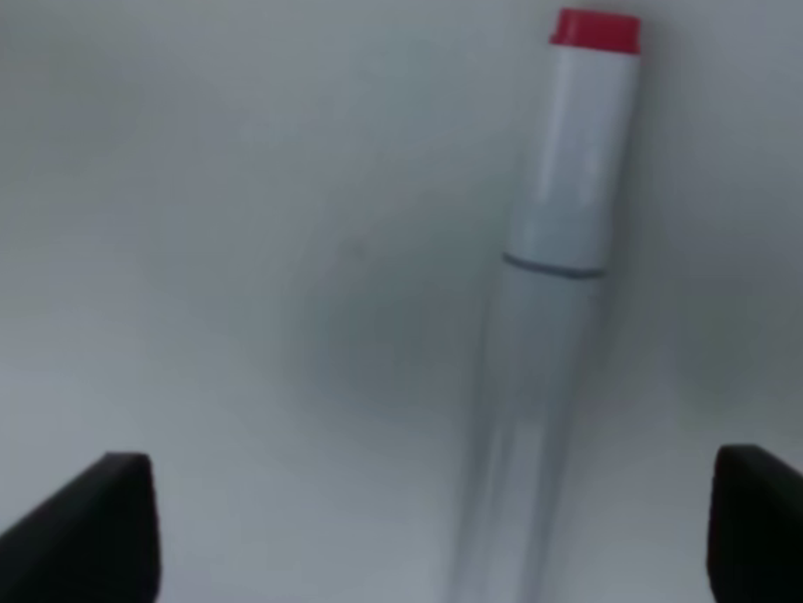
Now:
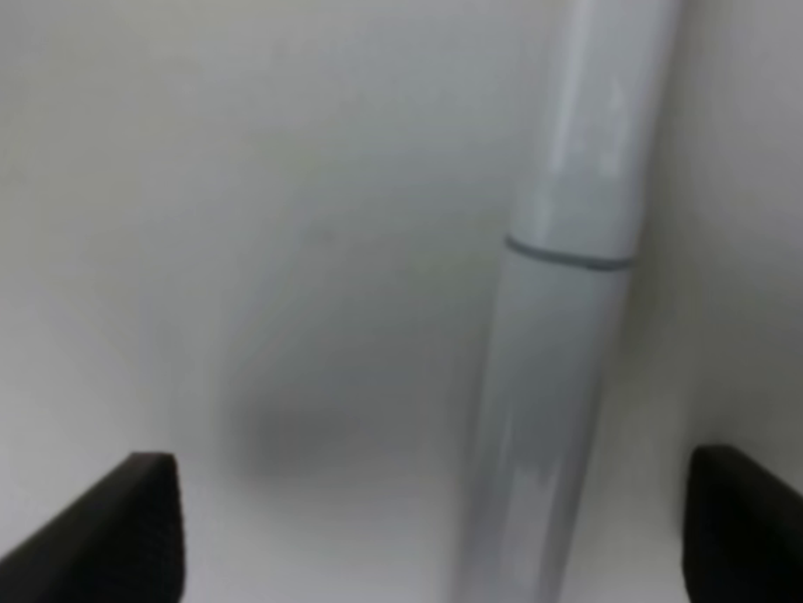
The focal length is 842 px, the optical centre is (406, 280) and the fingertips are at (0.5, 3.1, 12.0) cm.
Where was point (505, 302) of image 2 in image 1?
[499, 305]
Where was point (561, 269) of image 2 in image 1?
[545, 278]
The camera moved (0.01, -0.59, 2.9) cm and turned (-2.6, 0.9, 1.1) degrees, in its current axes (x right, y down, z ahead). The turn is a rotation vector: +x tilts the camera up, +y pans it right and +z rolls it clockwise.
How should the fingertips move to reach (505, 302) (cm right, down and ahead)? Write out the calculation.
In image 1: (499, 305)
Lens distortion: small
Corrected for the turn = (499, 305) rotated by (2.6, -0.9, -1.1) degrees = (486, 265)
Parallax in y = 265 - 302 = -37 px
Pixels from centre = 265 - 280 = -15 px
Depth = (focal length · move down - pixels from centre · move ahead) / parallax = (842 · (-0.59) - (-15) · 2.9) / (-37) = (-496.78 - (-43.5)) / (-37) = -453.28 / (-37) = 12.3 cm
Right of the camera = (x - centre x) · depth / focal length = (505 - 406) · 12.3 / 842 = 1.4 cm
Down from the camera = (y - centre y) · depth / focal length = (302 - 280) · 12.3 / 842 = 0.3 cm
From the fingertips = (right, down, depth) - fingertips = (1.4, 0.3, 12.3) - (0.5, 3.1, 12.0) = (0.9, -2.8, 0.3) cm
If I closed now, would that point be between the fingertips? no
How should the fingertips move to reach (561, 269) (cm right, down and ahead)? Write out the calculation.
In image 1: (545, 278)
Lens distortion: small
Corrected for the turn = (545, 278) rotated by (2.6, -0.9, -1.1) degrees = (531, 237)
Parallax in y = 237 - 269 = -32 px
Pixels from centre = 237 - 280 = -43 px
Depth = (focal length · move down - pixels from centre · move ahead) / parallax = (842 · (-0.59) - (-43) · 2.9) / (-32) = (-496.78 - (-124.7)) / (-32) = -372.08 / (-32) = 11.6 cm
Right of the camera = (x - centre x) · depth / focal length = (561 - 406) · 11.6 / 842 = 2.1 cm
Down from the camera = (y - centre y) · depth / focal length = (269 - 280) · 11.6 / 842 = -0.2 cm
From the fingertips = (right, down, depth) - fingertips = (2.1, -0.2, 11.6) - (0.5, 3.1, 12.0) = (1.6, -3.3, -0.4) cm
If I closed now, would that point be between the fingertips? no
